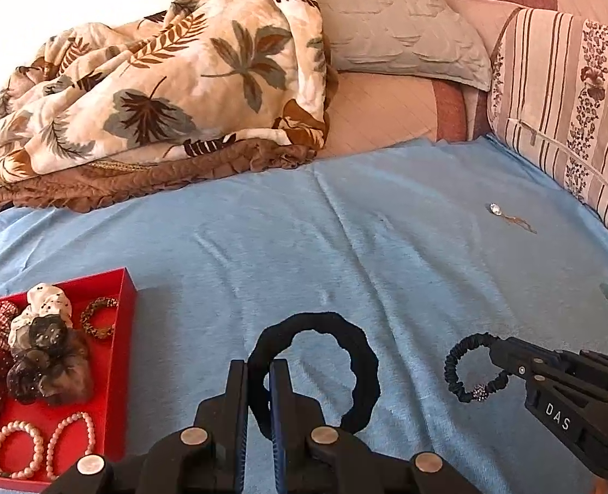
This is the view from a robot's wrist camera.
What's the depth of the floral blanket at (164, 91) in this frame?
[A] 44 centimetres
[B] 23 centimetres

A

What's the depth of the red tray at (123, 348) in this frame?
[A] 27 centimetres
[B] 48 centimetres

A

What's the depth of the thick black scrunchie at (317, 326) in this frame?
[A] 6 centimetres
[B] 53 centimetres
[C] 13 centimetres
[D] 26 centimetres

C

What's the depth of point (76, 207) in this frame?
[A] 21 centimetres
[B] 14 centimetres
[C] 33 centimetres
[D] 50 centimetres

D

